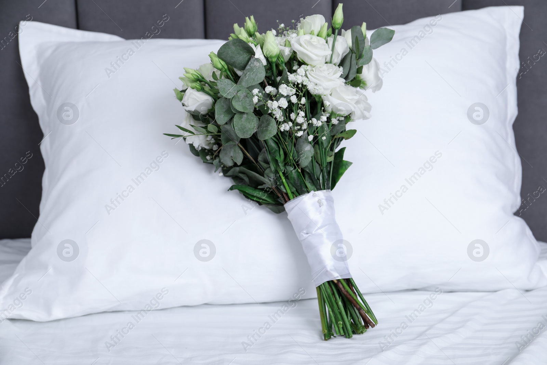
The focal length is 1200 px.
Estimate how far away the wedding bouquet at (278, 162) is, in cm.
113.0
